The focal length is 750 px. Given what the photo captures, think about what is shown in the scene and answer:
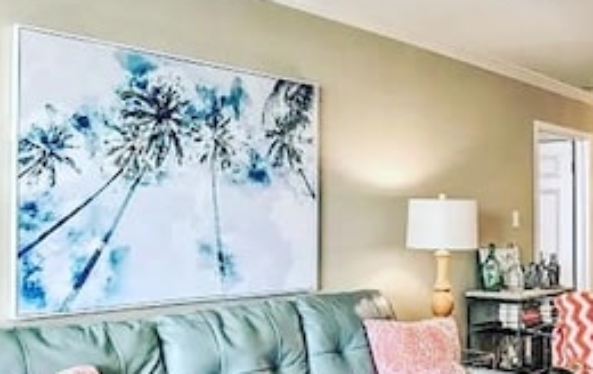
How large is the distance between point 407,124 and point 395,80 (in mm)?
257

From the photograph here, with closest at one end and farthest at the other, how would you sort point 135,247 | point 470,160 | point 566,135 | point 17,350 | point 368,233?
point 17,350 → point 135,247 → point 368,233 → point 470,160 → point 566,135

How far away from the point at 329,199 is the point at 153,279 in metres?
1.08

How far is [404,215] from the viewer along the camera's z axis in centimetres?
429

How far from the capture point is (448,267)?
4.45m

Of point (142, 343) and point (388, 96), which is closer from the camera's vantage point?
point (142, 343)

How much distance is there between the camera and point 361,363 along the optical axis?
3.28 meters

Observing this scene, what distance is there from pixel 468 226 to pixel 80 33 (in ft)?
7.06

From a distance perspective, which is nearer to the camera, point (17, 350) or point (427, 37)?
point (17, 350)

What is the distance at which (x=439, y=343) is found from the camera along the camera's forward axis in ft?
10.9

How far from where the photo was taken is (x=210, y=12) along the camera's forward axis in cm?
339

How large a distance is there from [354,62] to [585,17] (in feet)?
4.06

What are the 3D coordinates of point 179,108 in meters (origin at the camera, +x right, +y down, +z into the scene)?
(-0.47, -0.32, 3.23)

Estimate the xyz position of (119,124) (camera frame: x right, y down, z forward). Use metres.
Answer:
(-0.66, -0.24, 3.04)

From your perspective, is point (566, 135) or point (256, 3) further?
point (566, 135)

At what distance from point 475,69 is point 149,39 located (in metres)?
2.43

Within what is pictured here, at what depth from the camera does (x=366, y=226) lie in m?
4.05

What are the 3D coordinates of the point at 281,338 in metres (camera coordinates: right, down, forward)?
(-0.05, 0.62, 3.09)

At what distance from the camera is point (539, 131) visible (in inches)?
218

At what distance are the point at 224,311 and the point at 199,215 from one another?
1.47 ft

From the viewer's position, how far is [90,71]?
2978 millimetres

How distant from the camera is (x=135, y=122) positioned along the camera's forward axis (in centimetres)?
309

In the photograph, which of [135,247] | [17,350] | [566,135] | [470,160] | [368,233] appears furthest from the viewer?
[566,135]
